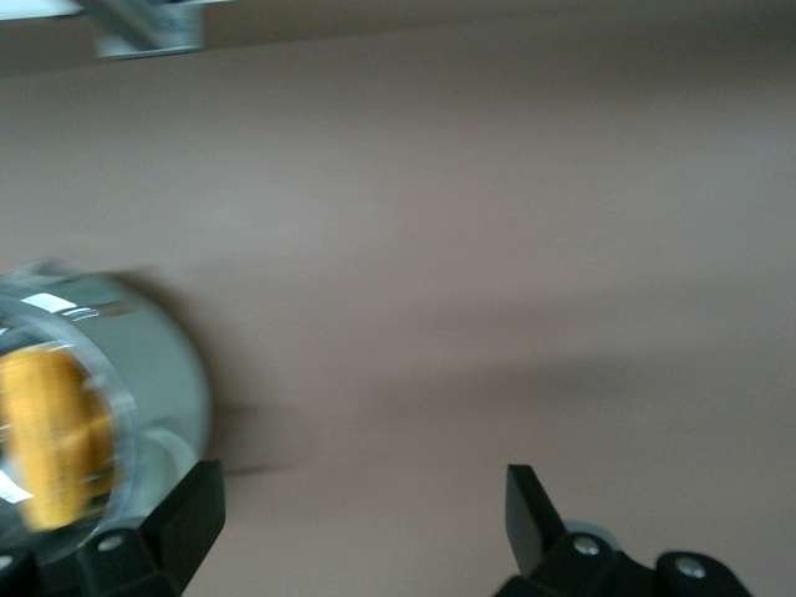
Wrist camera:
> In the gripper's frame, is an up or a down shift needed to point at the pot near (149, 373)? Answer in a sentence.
In the gripper's frame, pointing straight at the pot near (149, 373) requires the gripper to move down.
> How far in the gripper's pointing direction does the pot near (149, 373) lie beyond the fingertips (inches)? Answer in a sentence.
In the pointing direction, the distance still to close between the jaws and the pot near (149, 373) is 8.3 in.
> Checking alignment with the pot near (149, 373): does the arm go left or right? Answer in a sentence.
The pot near (149, 373) is positioned to the gripper's left.
